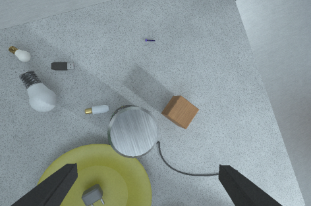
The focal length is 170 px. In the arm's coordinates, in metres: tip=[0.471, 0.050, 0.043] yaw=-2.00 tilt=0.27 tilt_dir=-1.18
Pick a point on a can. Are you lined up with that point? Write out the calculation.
Can: pixel (132, 131)
Going straight down, the gripper lands at: (131, 136)
Error right in the picture ≈ 0.001 m
Error up in the picture ≈ 0.007 m
Picture right, in the arm's axes = (cos(yaw), sin(yaw)) = (cos(-2.00), sin(-2.00)) = (-0.416, -0.909)
Picture up, in the arm's axes = (-sin(yaw), cos(yaw)) = (0.909, -0.416)
Move = error right × picture right + error up × picture up = 0.001 × (-0.416, -0.909) + 0.007 × (0.909, -0.416) = (0.006, -0.004) m
Goal = tip + move = (0.471, 0.050) + (0.006, -0.004) = (0.477, 0.046) m
Distance to move = √(0.006² + (-0.004)²) = 0.007 m
Lined up (within 0.02 m)? 0.007 < 0.02, so yes
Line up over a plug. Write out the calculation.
Plug: pixel (96, 109)
Going straight down, the gripper lands at: (131, 136)
Error right in the picture ≈ -0.057 m
Error up in the picture ≈ 0.032 m
Picture right, in the arm's axes = (cos(yaw), sin(yaw)) = (cos(-2.00), sin(-2.00)) = (-0.416, -0.909)
Picture up, in the arm's axes = (-sin(yaw), cos(yaw)) = (0.909, -0.416)
Move = error right × picture right + error up × picture up = -0.057 × (-0.416, -0.909) + 0.032 × (0.909, -0.416) = (0.053, 0.039) m
Goal = tip + move = (0.471, 0.050) + (0.053, 0.039) = (0.524, 0.089) m
Distance to move = √(0.053² + 0.039²) = 0.066 m
Lined up before the move (within 0.02 m)? 0.066 ≥ 0.02, so no
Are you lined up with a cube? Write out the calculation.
Cube: pixel (180, 111)
Going straight down, the gripper lands at: (131, 136)
Error right in the picture ≈ 0.096 m
Error up in the picture ≈ 0.030 m
Picture right, in the arm's axes = (cos(yaw), sin(yaw)) = (cos(-2.00), sin(-2.00)) = (-0.416, -0.909)
Picture up, in the arm's axes = (-sin(yaw), cos(yaw)) = (0.909, -0.416)
Move = error right × picture right + error up × picture up = 0.096 × (-0.416, -0.909) + 0.030 × (0.909, -0.416) = (-0.013, -0.100) m
Goal = tip + move = (0.471, 0.050) + (-0.013, -0.100) = (0.458, -0.050) m
Distance to move = √((-0.013)² + (-0.100)²) = 0.101 m
Lined up (within 0.02 m)? 0.101 ≥ 0.02, so no
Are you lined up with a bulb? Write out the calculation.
Bulb: pixel (38, 92)
Going straight down, the gripper lands at: (131, 136)
Error right in the picture ≈ -0.150 m
Error up in the picture ≈ 0.062 m
Picture right, in the arm's axes = (cos(yaw), sin(yaw)) = (cos(-2.00), sin(-2.00)) = (-0.416, -0.909)
Picture up, in the arm's axes = (-sin(yaw), cos(yaw)) = (0.909, -0.416)
Move = error right × picture right + error up × picture up = -0.150 × (-0.416, -0.909) + 0.062 × (0.909, -0.416) = (0.119, 0.111) m
Goal = tip + move = (0.471, 0.050) + (0.119, 0.111) = (0.590, 0.161) m
Distance to move = √(0.119² + 0.111²) = 0.163 m
Lined up (within 0.02 m)? 0.163 ≥ 0.02, so no
